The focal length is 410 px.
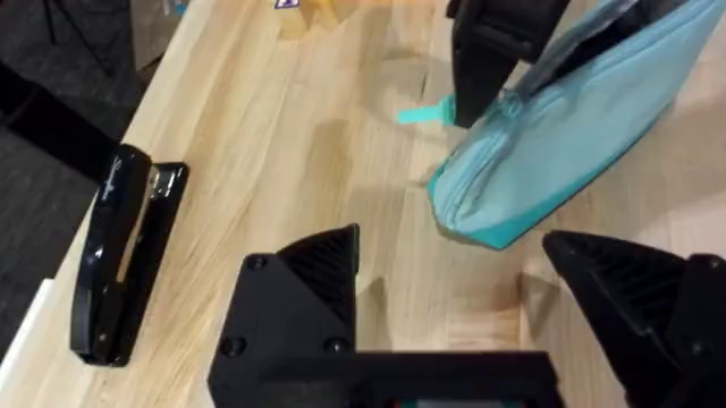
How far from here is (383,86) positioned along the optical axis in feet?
1.276

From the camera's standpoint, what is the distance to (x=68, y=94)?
77.72 inches

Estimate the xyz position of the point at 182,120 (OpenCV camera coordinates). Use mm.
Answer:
(-189, -94, 441)

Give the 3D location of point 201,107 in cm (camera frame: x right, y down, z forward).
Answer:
(-16.9, -10.8, 44.1)

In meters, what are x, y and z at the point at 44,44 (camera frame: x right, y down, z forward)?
(-1.694, -0.883, 2.231)

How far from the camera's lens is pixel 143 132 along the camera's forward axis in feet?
1.475

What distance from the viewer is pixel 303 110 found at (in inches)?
15.82

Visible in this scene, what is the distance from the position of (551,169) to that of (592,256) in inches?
3.83

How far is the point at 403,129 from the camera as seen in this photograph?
363 millimetres

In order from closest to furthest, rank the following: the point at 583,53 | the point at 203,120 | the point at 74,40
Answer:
the point at 583,53
the point at 203,120
the point at 74,40

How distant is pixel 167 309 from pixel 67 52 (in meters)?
2.410

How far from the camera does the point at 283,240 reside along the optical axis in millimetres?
347

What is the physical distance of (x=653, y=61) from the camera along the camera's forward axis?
222mm

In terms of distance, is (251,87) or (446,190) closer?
(446,190)

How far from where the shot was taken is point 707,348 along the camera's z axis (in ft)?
0.391

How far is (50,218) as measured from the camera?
1.637m

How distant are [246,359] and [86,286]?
0.264 metres

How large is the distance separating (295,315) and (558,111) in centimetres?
18.3

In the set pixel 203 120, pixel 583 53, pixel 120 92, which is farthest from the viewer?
pixel 120 92

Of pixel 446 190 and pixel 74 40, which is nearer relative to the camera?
pixel 446 190

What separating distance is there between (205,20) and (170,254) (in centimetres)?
30.2

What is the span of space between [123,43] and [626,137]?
7.734 ft

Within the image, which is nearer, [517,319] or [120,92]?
[517,319]
